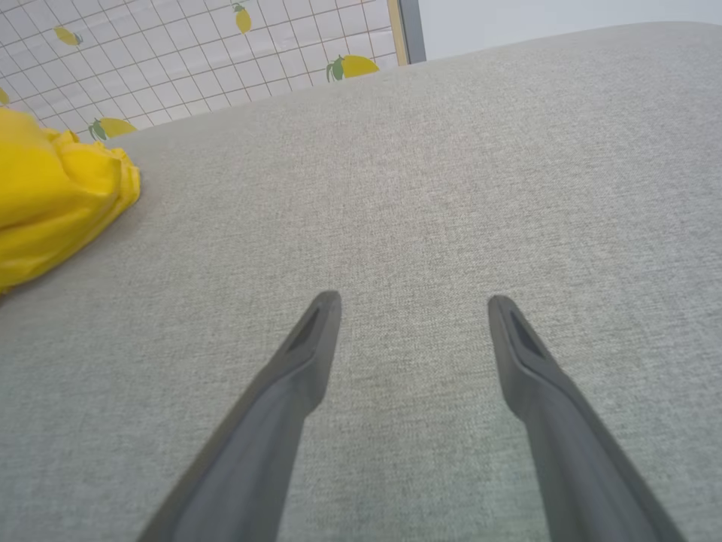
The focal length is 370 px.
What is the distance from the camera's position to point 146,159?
0.31 meters

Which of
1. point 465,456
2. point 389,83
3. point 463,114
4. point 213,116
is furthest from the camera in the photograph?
point 213,116

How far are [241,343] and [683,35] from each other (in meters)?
0.42

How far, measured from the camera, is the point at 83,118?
35.91 inches

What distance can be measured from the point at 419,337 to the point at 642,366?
75mm

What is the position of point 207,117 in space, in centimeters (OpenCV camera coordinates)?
(-14.4, -14.6, 36.4)

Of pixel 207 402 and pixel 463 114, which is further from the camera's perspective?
pixel 463 114

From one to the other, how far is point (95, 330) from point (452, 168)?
194 mm

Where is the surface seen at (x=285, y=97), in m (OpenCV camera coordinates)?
(-0.070, -0.165, 0.359)

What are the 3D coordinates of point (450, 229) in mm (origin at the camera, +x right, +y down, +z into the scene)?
(42, -19, 169)

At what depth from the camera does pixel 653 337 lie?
116 mm

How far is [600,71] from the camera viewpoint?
24.8 cm

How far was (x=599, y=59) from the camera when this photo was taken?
0.868ft

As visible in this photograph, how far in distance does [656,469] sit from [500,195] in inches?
4.96

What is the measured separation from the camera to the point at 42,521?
0.14 metres

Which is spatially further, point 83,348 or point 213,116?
point 213,116

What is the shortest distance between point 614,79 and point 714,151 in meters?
0.10

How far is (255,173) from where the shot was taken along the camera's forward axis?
247mm

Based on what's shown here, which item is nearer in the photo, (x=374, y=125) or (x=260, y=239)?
(x=260, y=239)

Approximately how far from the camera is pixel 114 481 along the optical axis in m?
0.14

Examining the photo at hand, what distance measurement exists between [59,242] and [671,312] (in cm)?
29.2

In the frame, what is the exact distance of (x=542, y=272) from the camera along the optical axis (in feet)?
0.47

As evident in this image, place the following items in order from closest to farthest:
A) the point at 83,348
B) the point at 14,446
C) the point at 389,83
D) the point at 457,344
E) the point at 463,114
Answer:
the point at 457,344, the point at 14,446, the point at 83,348, the point at 463,114, the point at 389,83
